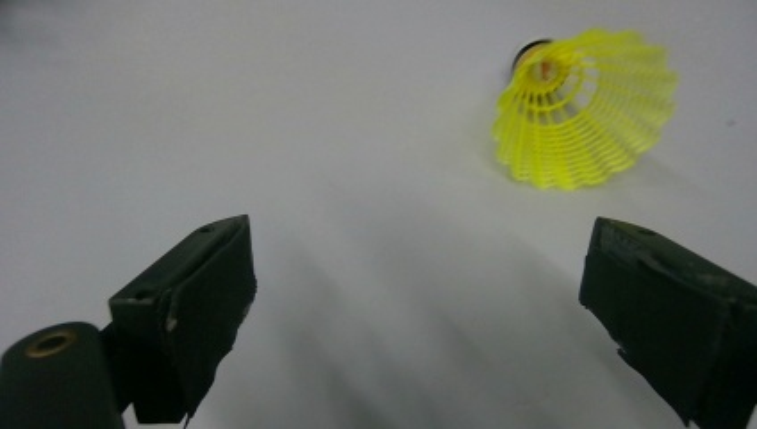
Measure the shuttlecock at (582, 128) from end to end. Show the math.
True size: about 6.2 cm
Edge pixels: (577, 186), (591, 32)
Size in pixels = sqrt((591 - 577)^2 + (186 - 32)^2) = 155 px
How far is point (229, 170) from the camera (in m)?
0.177
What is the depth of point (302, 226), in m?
0.160
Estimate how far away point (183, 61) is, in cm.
22.4
